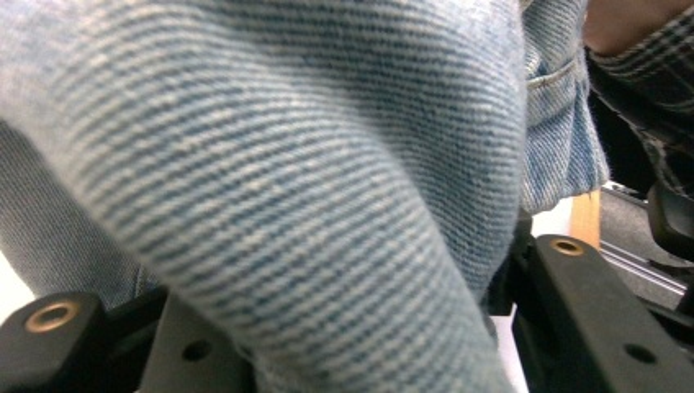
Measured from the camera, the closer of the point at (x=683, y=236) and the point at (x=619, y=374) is the point at (x=619, y=374).
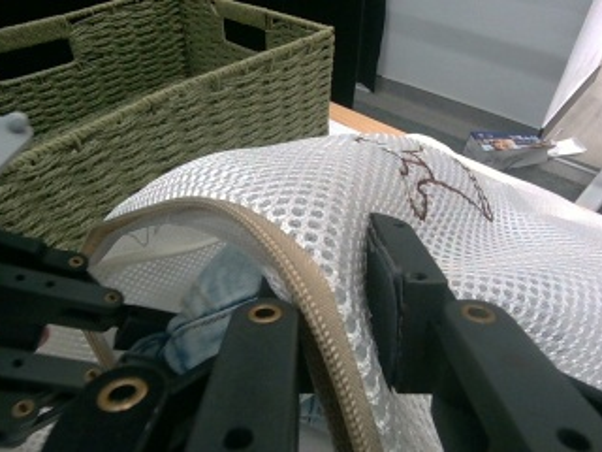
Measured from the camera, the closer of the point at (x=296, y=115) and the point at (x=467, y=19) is the point at (x=296, y=115).
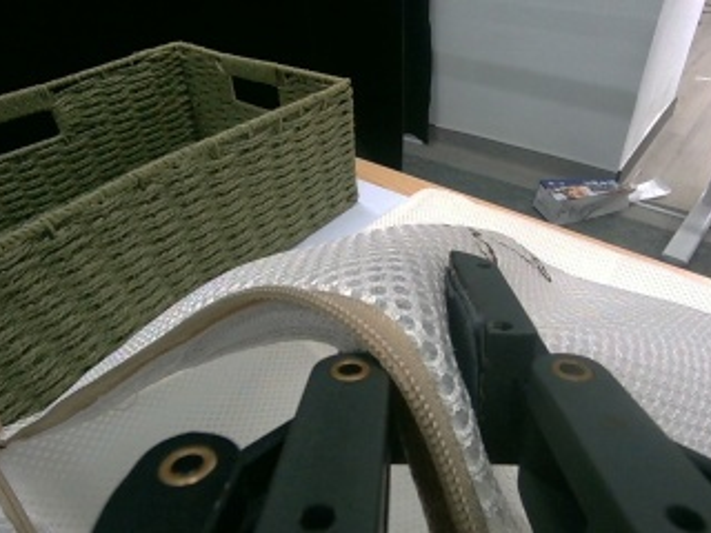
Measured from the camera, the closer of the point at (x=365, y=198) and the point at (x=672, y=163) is the point at (x=365, y=198).
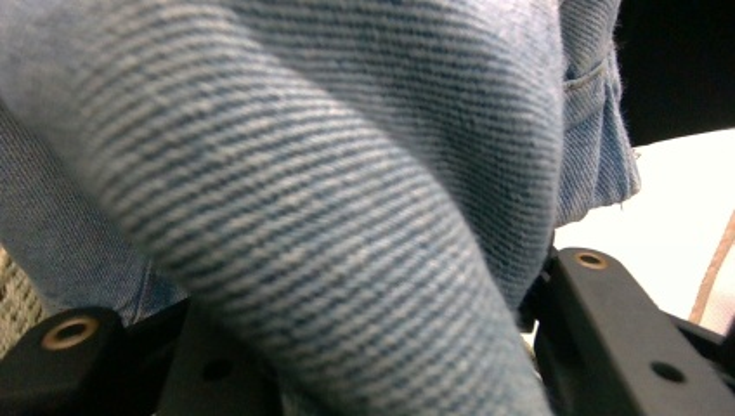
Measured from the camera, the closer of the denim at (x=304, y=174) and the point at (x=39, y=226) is the denim at (x=304, y=174).
